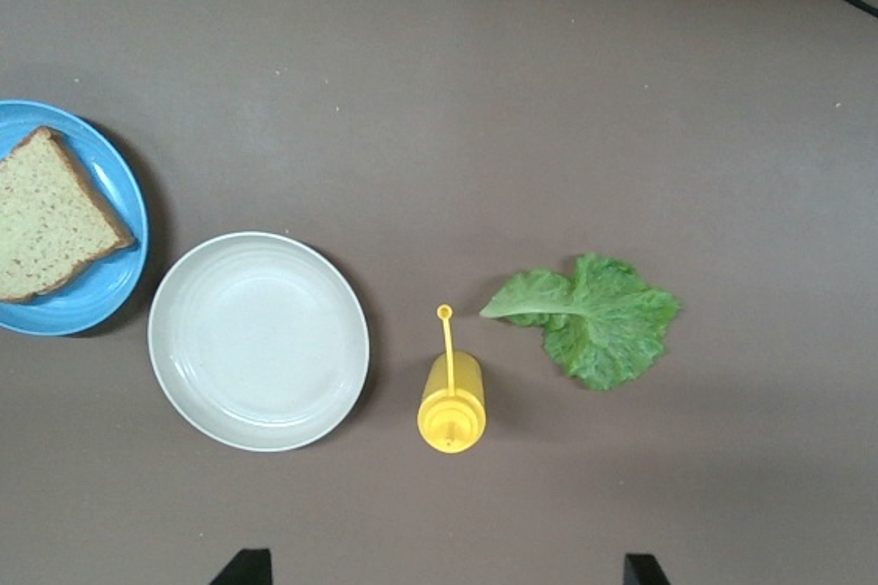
If this shot were printed on clear film and looked at from the back, would the yellow squeeze bottle at (452, 407) appear on the left or right of the lettuce leaf? -> right
If you stood opposite the camera facing the lens, which side is the cream plate at (256, 326) on, right or left? -> right
Suppose the lettuce leaf and the yellow squeeze bottle at (452, 407) switched positions. On which side of the lettuce leaf would the yellow squeeze bottle at (452, 407) then be, right or left? -> right
If you cropped rows off the top of the photo one at a time, which of the yellow squeeze bottle at (452, 407) or the lettuce leaf would disappear first? -> the lettuce leaf
